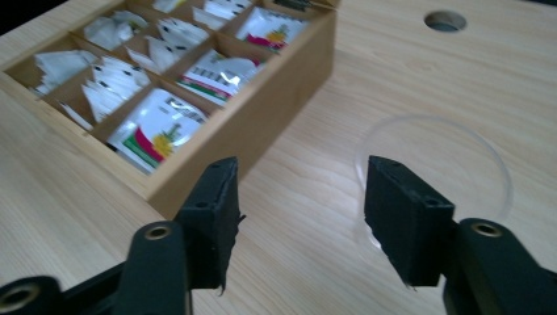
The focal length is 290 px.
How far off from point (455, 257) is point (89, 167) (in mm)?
310

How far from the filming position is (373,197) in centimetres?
9.4

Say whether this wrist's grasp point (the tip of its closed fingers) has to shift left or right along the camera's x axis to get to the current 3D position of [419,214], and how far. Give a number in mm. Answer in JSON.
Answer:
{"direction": "right", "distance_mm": 26}

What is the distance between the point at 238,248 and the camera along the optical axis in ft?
0.724

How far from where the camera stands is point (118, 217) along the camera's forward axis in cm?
24.6

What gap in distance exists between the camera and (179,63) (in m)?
0.241

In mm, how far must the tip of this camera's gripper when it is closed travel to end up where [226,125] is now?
101

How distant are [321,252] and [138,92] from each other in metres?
0.186

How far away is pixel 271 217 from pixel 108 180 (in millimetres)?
161

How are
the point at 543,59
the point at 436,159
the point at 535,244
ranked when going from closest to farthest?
the point at 535,244, the point at 436,159, the point at 543,59

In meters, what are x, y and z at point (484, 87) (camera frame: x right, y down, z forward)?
(0.211, -0.072, 0.290)

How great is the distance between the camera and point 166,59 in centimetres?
25.3

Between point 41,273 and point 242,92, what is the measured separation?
21.4cm

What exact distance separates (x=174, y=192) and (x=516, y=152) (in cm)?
28.1

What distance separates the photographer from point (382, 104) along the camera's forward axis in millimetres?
290

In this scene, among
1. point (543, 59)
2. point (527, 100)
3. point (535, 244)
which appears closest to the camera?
point (535, 244)

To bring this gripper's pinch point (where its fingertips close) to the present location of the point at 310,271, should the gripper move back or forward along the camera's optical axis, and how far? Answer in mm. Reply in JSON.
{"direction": "forward", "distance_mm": 94}

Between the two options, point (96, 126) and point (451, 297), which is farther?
point (96, 126)

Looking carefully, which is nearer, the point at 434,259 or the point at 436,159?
the point at 434,259

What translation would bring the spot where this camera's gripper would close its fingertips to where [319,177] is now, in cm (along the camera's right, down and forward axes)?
(2.7, 1.1, 13.6)

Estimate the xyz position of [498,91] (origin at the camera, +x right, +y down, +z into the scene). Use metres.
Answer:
(0.222, -0.067, 0.285)

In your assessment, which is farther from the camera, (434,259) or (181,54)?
(181,54)

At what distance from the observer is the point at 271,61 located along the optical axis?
227 millimetres

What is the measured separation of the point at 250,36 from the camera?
26.8cm

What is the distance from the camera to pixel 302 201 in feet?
0.779

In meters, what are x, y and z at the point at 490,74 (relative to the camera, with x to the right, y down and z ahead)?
(0.225, -0.088, 0.300)

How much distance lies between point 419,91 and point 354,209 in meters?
0.154
